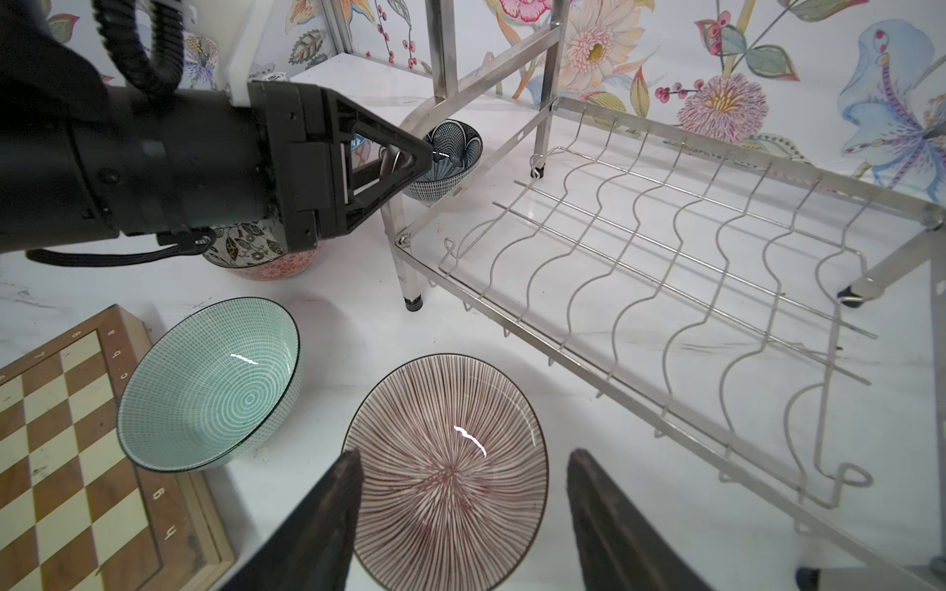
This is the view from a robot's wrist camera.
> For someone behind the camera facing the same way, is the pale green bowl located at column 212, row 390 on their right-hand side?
No.
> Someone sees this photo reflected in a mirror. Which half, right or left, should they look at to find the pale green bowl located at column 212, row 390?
Right.
